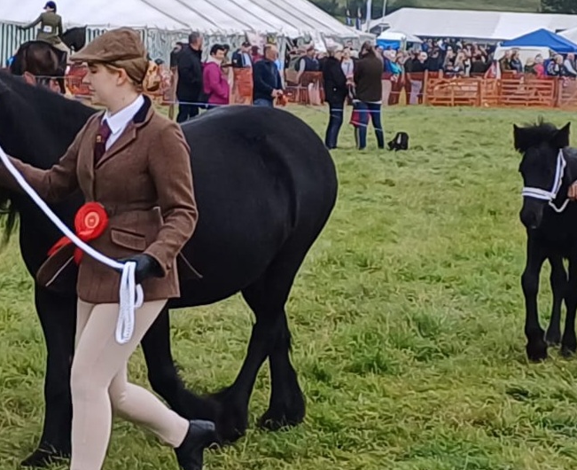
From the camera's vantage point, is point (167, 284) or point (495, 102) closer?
point (167, 284)

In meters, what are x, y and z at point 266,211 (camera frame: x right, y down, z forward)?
(-0.10, -0.11, 5.96)

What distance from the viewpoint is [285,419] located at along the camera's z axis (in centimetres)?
632

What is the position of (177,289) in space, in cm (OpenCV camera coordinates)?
(-42, 21, 493)

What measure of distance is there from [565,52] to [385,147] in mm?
30246

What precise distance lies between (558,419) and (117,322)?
8.61ft

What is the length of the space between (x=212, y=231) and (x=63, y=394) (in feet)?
3.15

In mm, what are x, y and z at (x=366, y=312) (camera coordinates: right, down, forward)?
(527, 524, 8762)

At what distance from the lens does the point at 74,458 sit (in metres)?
5.03

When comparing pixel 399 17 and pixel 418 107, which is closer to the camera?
pixel 418 107

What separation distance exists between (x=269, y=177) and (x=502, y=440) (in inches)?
64.6

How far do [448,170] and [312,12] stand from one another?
28.1 m

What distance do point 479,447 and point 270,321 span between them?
1185mm

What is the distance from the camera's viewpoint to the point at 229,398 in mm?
6093

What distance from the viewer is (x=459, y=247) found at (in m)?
11.3

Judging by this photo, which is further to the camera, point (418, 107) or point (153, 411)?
point (418, 107)

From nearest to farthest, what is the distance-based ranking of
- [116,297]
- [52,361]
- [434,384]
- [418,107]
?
[116,297] < [52,361] < [434,384] < [418,107]

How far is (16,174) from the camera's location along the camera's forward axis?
5.02 m

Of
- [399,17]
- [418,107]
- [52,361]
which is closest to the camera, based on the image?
[52,361]

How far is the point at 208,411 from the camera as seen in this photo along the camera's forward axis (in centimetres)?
595

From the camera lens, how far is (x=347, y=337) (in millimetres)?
8001

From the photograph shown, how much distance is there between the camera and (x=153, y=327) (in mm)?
5665

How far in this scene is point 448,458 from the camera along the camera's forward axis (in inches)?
227
